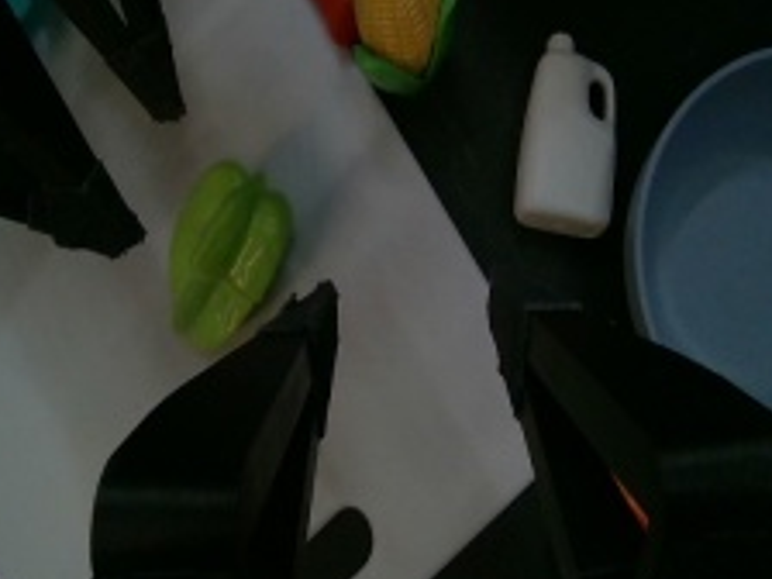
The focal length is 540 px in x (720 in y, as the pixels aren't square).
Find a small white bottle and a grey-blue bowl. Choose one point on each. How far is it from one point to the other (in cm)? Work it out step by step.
Small white bottle: at (560, 139), depth ≈ 23.2 cm
Grey-blue bowl: at (746, 215), depth ≈ 23.3 cm
Difference across the image ≈ 8.5 cm
Depth difference = 23.3 - 23.2 = 0.1 cm
Total distance = √(difference across the image² + depth difference²) = √(8.5² + 0.1²) = 8.5 cm
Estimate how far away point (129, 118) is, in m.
0.290
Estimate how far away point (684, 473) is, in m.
0.070
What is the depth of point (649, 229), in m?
0.226
